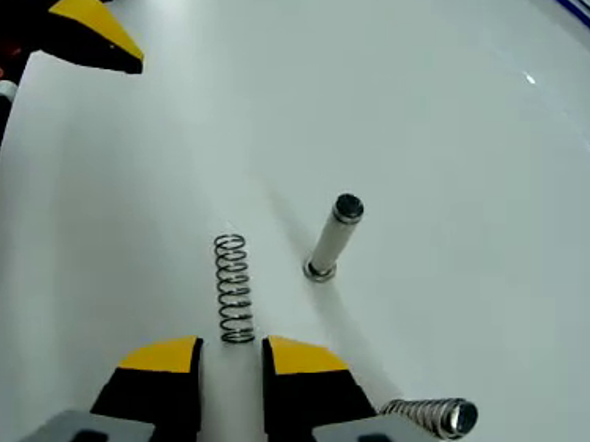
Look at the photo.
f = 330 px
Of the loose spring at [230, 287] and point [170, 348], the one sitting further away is the loose spring at [230, 287].
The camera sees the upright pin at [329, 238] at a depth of 13.2 centimetres.
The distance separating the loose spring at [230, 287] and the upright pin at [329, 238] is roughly 5.7 centimetres.
